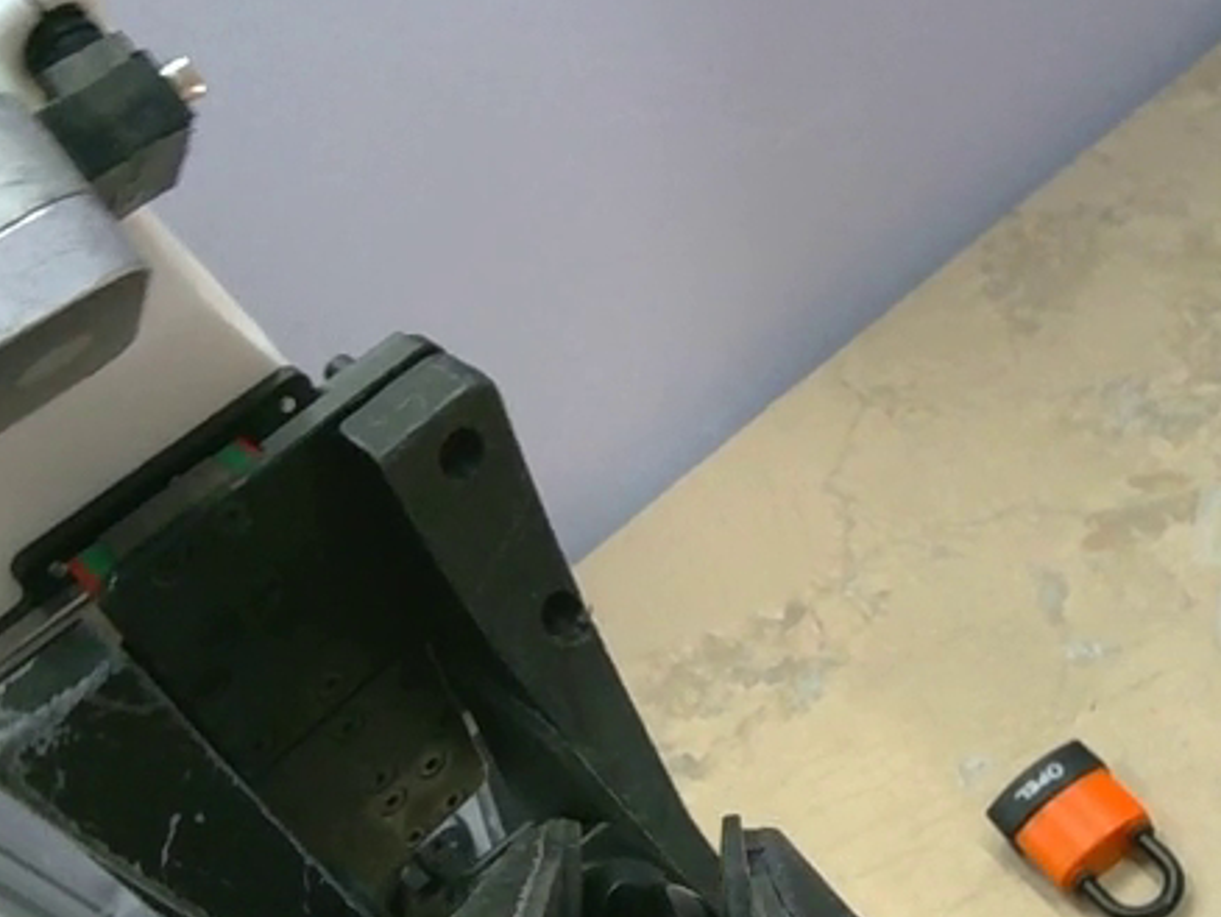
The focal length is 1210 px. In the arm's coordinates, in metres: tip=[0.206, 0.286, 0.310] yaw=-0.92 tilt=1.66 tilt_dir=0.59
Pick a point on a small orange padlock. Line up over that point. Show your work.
Small orange padlock: at (1074, 823)
Going straight down, the gripper lands: below the image
Gap right in the image ≈ -0.001 m
Gap up in the image ≈ 0.179 m
Image right, in the arm's axes = (cos(yaw), sin(yaw)) = (cos(-0.92), sin(-0.92)) = (0.606, -0.796)
Image up, in the arm's axes = (-sin(yaw), cos(yaw)) = (0.796, 0.606)
Move = gap right × image right + gap up × image up = -0.001 × (0.606, -0.796) + 0.179 × (0.796, 0.606) = (0.142, 0.109) m
Target = tip + move = (0.206, 0.286) + (0.142, 0.109) = (0.348, 0.395) m
Distance to move = √(0.142² + 0.109²) = 0.179 m
Lined up to begin with (within 0.02 m)? 0.179 ≥ 0.02, so no
